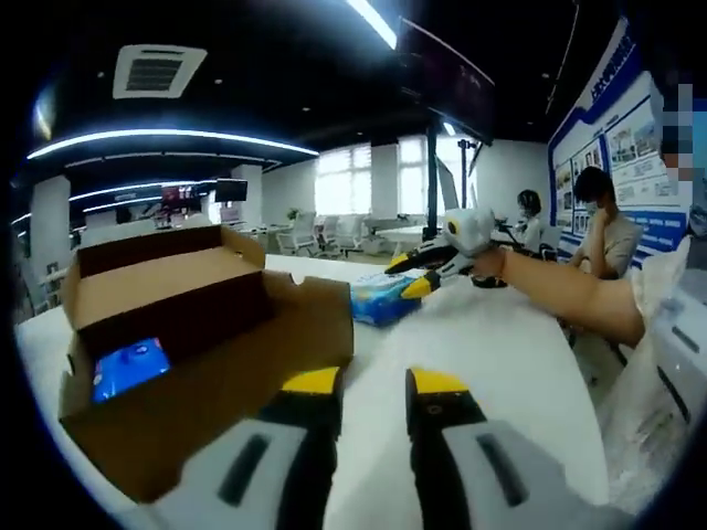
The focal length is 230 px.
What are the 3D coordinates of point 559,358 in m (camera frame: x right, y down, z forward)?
(0.247, 0.117, 0.208)

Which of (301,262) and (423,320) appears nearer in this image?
(423,320)

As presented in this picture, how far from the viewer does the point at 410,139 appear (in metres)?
4.299

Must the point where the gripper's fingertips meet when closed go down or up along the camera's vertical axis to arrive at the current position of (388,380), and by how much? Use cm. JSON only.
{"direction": "down", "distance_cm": 6.6}

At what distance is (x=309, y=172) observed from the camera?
17.284 feet

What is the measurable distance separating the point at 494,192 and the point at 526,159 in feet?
3.231

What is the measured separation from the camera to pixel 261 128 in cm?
334.2

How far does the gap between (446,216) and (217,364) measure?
363 mm

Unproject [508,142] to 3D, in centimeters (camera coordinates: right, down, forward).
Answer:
(264.1, -237.0, 335.4)

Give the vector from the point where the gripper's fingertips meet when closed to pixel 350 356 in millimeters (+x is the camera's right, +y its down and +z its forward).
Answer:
(-19, 53, 135)

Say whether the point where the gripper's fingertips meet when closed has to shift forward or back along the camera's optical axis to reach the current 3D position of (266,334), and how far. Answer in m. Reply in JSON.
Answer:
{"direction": "forward", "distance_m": 0.026}

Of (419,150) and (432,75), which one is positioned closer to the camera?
(432,75)

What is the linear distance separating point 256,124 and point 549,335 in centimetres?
445.8

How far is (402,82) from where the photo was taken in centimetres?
52.7

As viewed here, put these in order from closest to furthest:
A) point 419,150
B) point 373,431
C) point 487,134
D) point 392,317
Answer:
1. point 373,431
2. point 392,317
3. point 487,134
4. point 419,150

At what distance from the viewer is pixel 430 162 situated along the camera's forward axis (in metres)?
0.801

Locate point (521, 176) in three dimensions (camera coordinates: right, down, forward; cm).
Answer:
(281.3, -169.3, 336.7)

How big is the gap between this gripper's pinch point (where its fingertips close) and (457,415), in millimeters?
67

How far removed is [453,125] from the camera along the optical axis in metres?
0.715

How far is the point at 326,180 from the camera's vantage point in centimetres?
516.4

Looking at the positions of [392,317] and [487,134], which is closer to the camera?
[392,317]

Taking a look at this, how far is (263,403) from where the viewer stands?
145 mm

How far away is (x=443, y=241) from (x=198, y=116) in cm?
382.4

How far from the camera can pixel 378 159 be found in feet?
15.135

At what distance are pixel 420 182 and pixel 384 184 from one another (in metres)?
0.747

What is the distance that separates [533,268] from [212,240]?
0.579 meters

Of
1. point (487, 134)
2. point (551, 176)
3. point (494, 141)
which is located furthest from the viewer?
point (494, 141)
